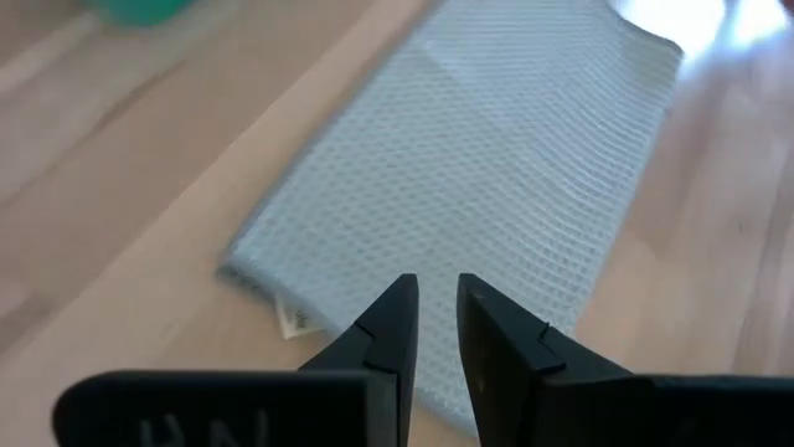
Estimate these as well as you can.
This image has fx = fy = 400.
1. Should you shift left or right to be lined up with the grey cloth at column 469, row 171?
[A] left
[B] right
B
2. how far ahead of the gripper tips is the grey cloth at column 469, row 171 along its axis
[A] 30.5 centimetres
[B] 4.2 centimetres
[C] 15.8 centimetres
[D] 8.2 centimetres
C
